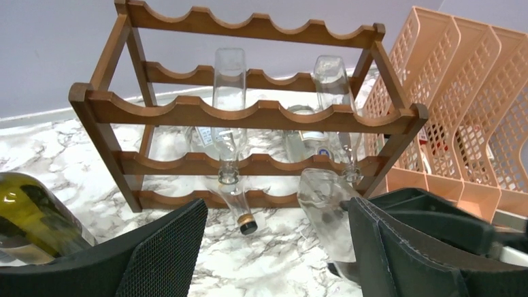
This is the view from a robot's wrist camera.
Of the two sideways gaps around the rack at [101, 108], is the gap to the left border the smaller one? Return JSON.
Answer:
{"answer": "yes"}
Swiping the wine bottle at [45, 234] toward the gripper: right or left, from the camera's view? Return JSON.
Answer:
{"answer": "right"}
